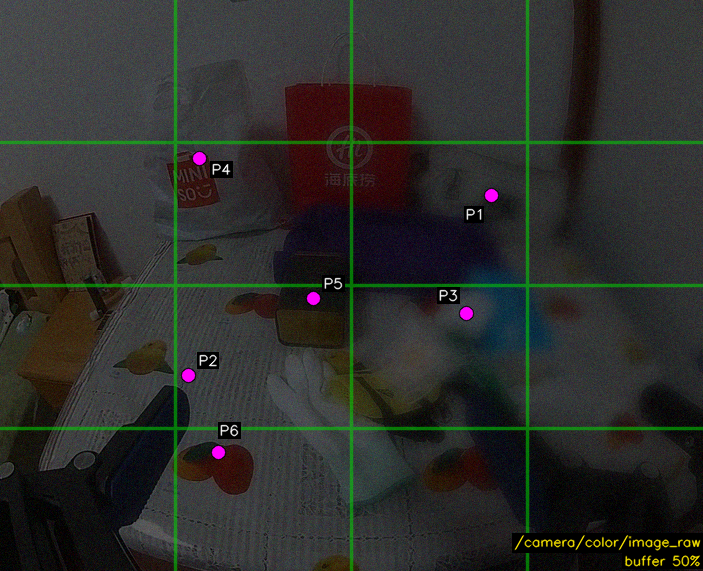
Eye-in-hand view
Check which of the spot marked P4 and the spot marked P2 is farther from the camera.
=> spot marked P4
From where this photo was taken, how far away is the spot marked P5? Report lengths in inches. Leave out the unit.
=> 15.0
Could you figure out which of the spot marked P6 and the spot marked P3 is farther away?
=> spot marked P3
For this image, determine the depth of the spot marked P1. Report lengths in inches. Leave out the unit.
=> 24.0
